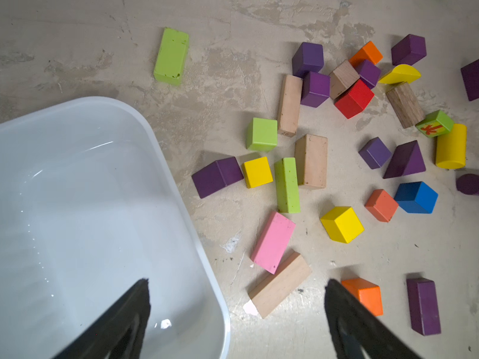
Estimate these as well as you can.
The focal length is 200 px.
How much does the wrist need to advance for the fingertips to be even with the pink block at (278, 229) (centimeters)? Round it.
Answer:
around 12 cm
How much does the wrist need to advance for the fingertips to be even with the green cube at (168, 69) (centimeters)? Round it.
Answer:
around 20 cm
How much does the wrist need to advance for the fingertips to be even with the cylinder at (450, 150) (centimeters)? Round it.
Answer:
around 21 cm
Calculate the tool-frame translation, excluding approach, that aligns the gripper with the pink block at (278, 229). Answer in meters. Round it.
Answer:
0.05 m right, 0.07 m down
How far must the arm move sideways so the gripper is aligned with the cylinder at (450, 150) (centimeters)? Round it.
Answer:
31 cm right
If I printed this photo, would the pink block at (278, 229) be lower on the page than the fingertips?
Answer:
no
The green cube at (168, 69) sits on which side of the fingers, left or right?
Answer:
left
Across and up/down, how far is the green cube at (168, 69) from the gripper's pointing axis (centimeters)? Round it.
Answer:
8 cm left, 8 cm up
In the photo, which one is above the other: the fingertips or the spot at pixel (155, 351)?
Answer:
the fingertips
